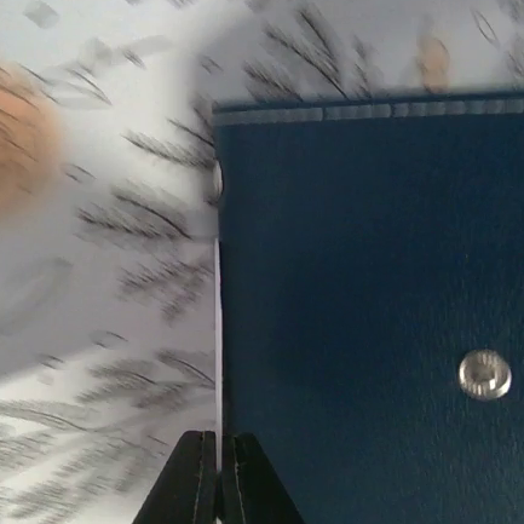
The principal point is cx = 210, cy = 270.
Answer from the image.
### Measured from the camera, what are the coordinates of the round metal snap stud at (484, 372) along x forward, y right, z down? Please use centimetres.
11.4, 6.0, 2.2

